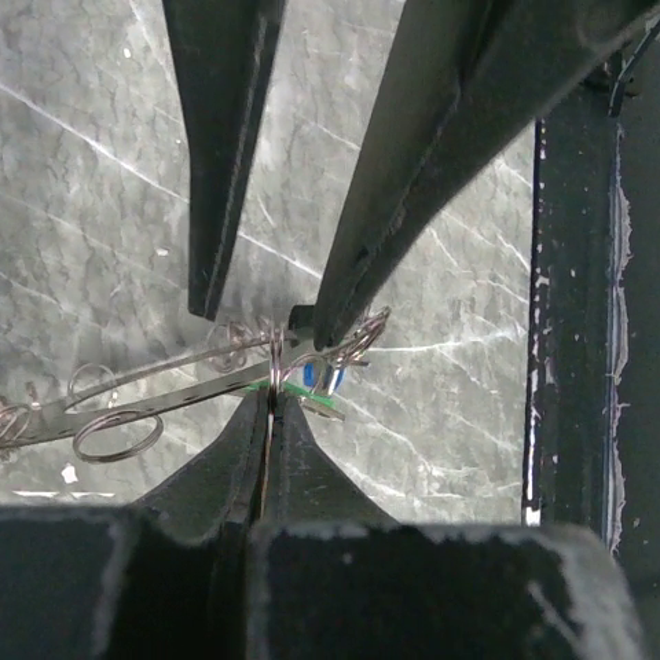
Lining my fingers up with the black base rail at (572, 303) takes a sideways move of 7.0 inches to the right.
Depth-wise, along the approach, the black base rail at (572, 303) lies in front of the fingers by 6.9 inches.
